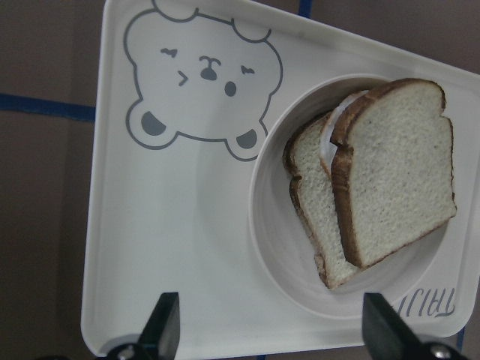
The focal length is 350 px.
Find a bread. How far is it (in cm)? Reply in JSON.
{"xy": [392, 168], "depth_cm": 26.6}
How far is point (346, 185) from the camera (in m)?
0.256
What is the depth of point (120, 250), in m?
0.250
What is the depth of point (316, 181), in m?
0.266
